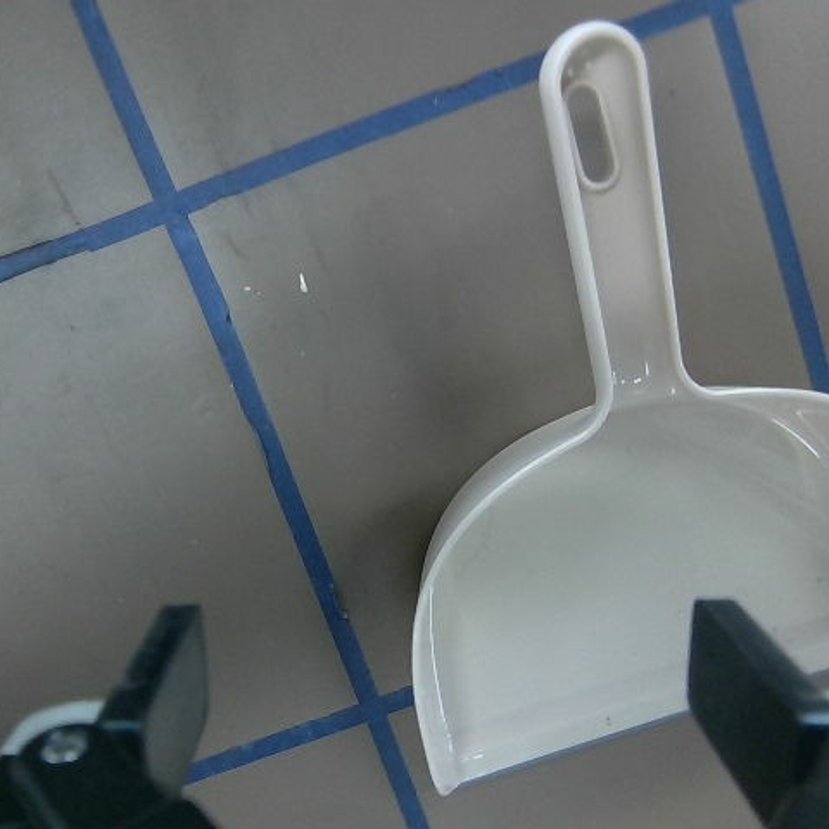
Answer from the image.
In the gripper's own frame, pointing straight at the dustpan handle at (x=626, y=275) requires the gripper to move up.
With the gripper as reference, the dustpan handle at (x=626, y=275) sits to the right.
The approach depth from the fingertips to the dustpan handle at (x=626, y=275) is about 0.131 metres.
